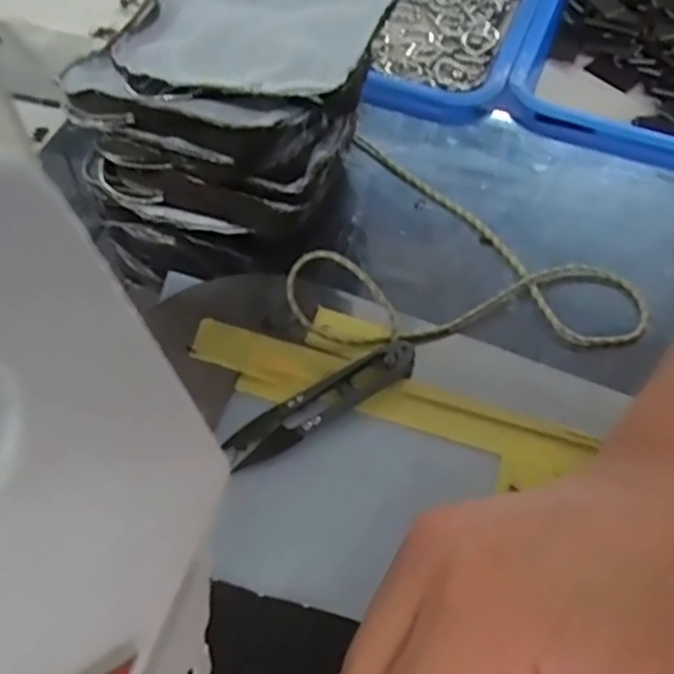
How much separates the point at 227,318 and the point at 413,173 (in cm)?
15.9

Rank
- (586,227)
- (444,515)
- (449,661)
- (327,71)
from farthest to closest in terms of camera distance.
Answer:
(586,227) > (327,71) > (444,515) > (449,661)

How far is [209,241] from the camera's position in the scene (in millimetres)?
393

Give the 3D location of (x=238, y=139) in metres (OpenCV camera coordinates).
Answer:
(-0.047, -0.094, 0.317)

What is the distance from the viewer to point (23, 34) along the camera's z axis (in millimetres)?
521

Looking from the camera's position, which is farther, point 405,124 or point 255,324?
point 405,124

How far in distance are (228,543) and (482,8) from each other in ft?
1.59

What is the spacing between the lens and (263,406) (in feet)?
1.07

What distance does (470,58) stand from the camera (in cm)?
51.9

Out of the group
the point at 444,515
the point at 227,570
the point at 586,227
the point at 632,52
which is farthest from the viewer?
the point at 632,52

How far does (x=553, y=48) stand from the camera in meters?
0.54

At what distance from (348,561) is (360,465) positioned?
0.139ft

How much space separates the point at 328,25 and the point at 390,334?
0.16 metres

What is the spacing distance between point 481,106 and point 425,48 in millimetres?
95

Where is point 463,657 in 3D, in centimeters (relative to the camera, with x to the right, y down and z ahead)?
(3.0, 7.6, 15.9)

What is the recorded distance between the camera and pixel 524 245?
0.40m

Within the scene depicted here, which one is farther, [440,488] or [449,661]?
[440,488]

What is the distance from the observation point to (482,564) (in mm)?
164

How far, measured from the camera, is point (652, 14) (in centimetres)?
52.1

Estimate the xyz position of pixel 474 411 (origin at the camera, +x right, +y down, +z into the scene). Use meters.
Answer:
(0.067, 0.036, 0.326)

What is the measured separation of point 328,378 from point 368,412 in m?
0.03

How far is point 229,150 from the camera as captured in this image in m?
0.33

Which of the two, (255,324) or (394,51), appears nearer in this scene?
(255,324)
